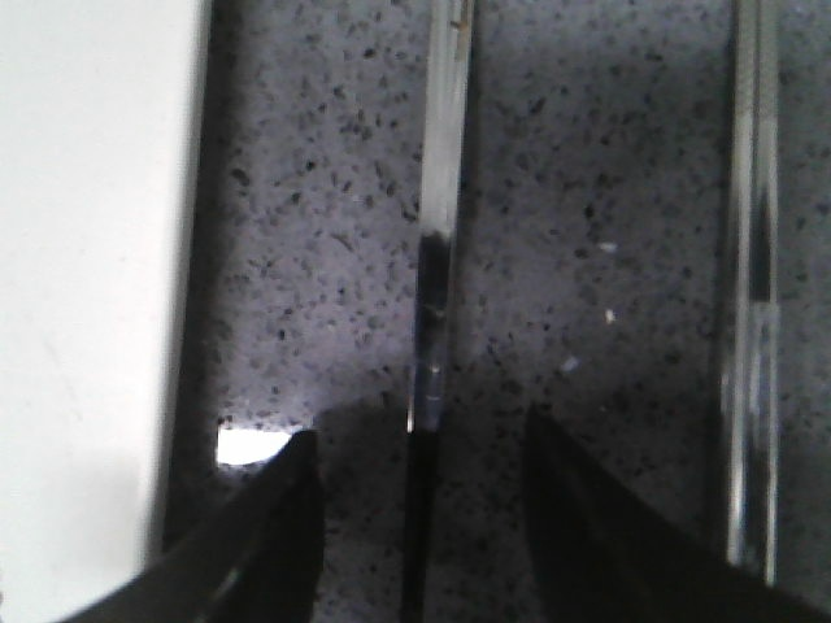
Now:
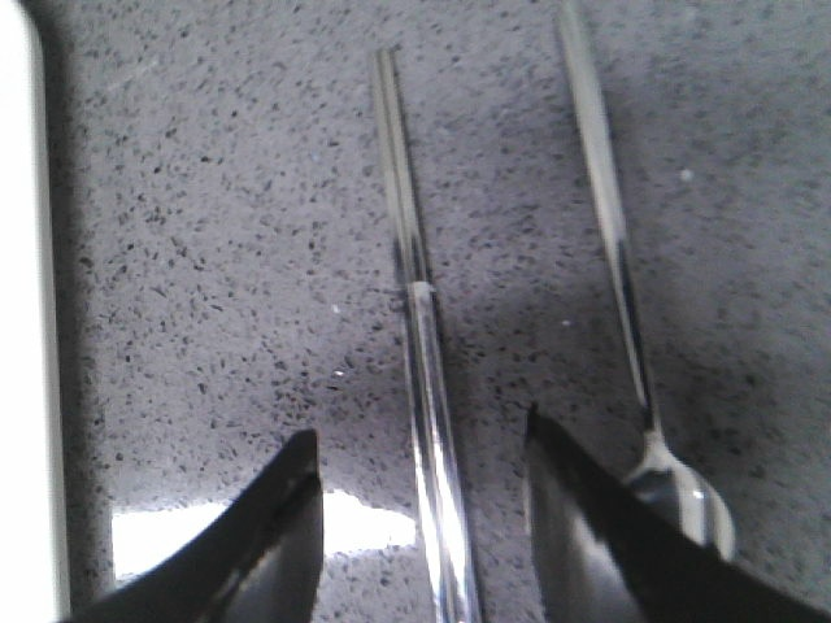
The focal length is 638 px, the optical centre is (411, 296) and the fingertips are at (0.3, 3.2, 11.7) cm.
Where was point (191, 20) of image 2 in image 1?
out of view
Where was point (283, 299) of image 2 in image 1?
[532, 284]
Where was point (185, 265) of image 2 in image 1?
[389, 208]
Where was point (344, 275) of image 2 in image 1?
[633, 264]
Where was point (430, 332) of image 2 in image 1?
[770, 378]
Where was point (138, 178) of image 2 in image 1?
[338, 60]
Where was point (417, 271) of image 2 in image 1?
[761, 285]
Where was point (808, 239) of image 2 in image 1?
out of view
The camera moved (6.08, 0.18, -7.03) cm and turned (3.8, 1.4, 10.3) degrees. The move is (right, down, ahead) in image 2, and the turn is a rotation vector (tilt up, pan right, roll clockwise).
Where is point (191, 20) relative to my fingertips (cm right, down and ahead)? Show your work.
Same point in image 1: out of view, so can't triangulate
Depth ≈ 20.8 cm
Right of the camera = (x − centre x) × depth ÷ focal length = (191 − 411) × 20.8 ÷ 638 = -7.2 cm
Down from the camera = (y − centre y) × depth ÷ focal length = (20 − 296) × 20.8 ÷ 638 = -9.0 cm
From the fingertips = (right, down, depth) − fingertips = (-7.2, -9.0, 20.8) − (0.3, 3.2, 11.7) = (-7.5, -12.2, 9.1) cm
Between the fingers? no
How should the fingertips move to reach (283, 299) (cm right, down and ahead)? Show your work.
Same point in image 1: (532, 284)
Lens distortion: small
With the camera's turn undone = (532, 284) rotated by (-3.8, -1.4, -10.3) degrees = (516, 306)
Parallax in x = 516 − 283 = 233 px
Pixels from centre = 516 − 411 = 105 px
Depth = (focal length × move right − pixels from centre × move ahead) ÷ parallax = (638 × 6.08 − 105 × (-7.03)) ÷ 233 = (3879.04 − (-738.15)) ÷ 233 = 4617.19 ÷ 233 = 19.8 cm
Right of the camera = (x − centre x) × depth ÷ focal length = (283 − 411) × 19.8 ÷ 638 = -4.0 cm
Down from the camera = (y − centre y) × depth ÷ focal length = (299 − 296) × 19.8 ÷ 638 = 0.1 cm
From the fingertips = (right, down, depth) − fingertips = (-4.0, 0.1, 19.8) − (0.3, 3.2, 11.7) = (-4.3, -3.1, 8.1) cm
Between the fingers? no
